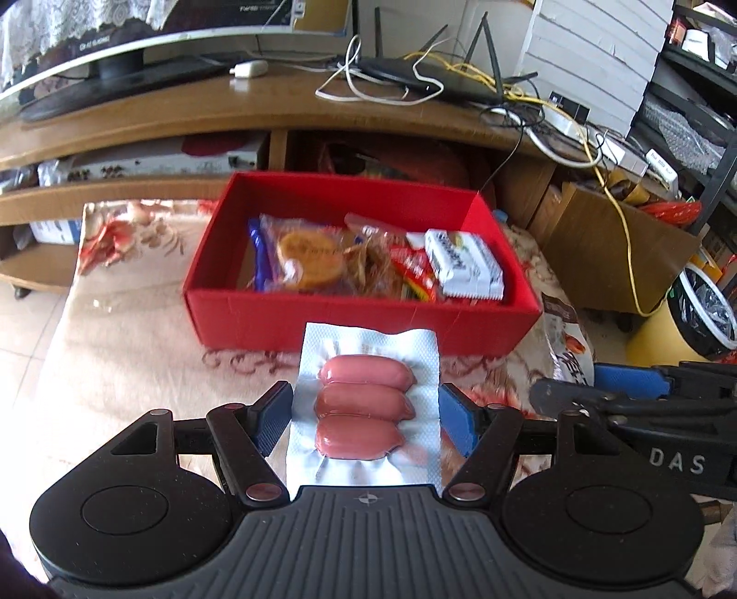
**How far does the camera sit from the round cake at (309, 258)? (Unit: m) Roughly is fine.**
0.25 m from the camera.

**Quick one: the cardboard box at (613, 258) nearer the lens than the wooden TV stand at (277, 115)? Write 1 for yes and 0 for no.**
0

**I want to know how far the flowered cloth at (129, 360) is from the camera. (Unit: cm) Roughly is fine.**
Approximately 24 cm.

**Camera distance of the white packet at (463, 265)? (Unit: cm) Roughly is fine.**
Roughly 28 cm.

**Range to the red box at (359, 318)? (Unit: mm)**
About 246 mm from the camera.

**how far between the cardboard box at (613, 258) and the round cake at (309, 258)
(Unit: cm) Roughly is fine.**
Estimated: 53 cm.

